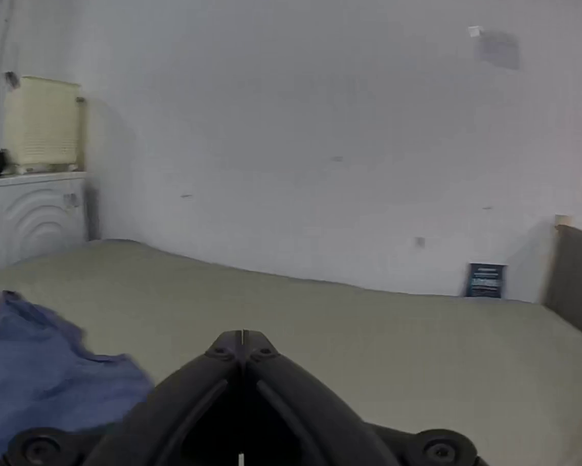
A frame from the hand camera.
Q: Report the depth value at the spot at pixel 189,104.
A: Somewhere near 116.1 cm.
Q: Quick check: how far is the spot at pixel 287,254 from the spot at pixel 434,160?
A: They're about 69.0 cm apart.
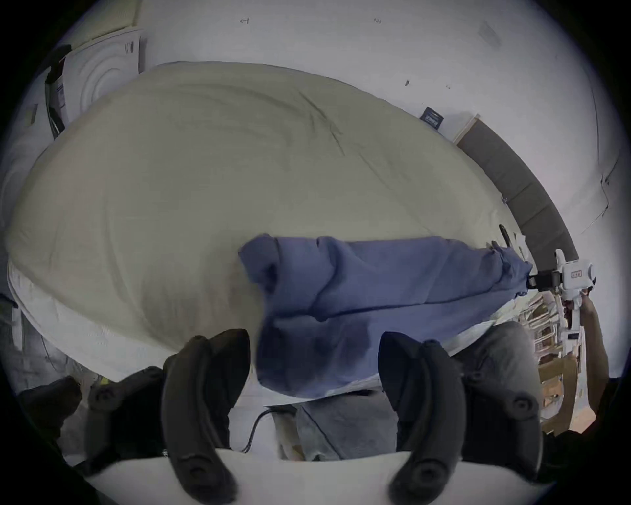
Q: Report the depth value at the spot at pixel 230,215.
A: Somewhere near 15.5 cm.
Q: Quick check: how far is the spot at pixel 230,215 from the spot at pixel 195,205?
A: They're about 3.8 cm apart.
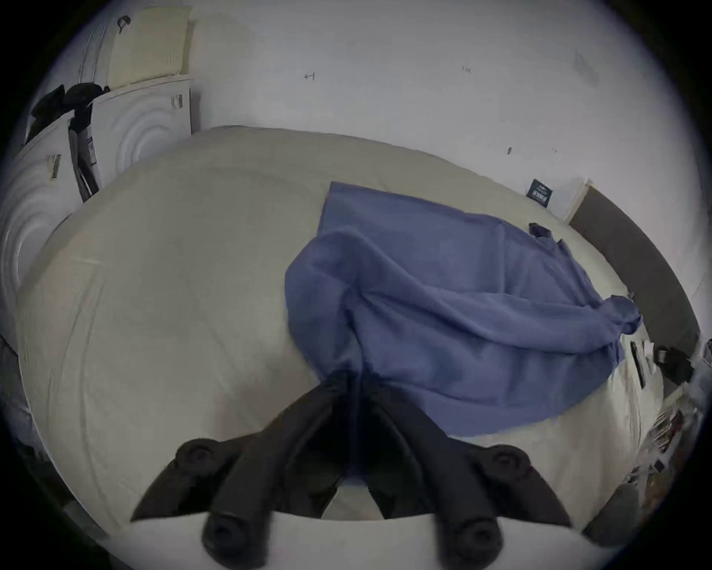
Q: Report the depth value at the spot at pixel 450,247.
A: Somewhere near 22.7 cm.
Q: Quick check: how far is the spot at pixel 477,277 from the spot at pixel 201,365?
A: They're about 26.3 cm apart.
